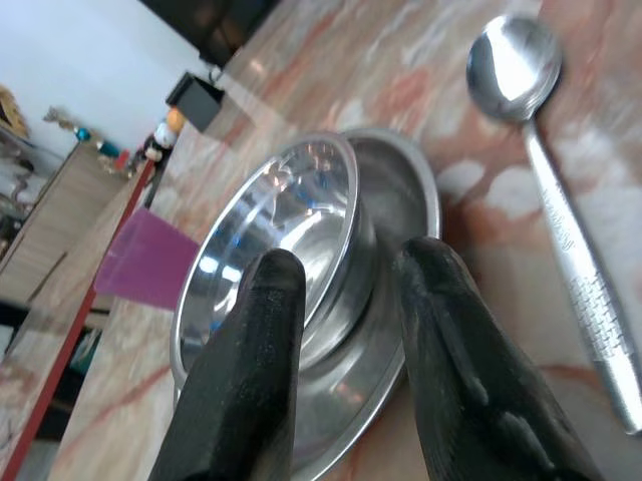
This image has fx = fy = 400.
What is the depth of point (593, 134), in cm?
15.2
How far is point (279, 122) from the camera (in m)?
0.427
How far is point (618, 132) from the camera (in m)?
0.146
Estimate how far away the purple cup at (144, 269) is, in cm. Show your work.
Actual size ≈ 6.5 cm
Edges: (132, 301), (163, 221)
Size in the image = sqrt((163 - 132)^2 + (301 - 221)^2) = 86 px
Distance = focal length * actual size / size in the image = 400 * 6.5 / 86 = 30.2 cm
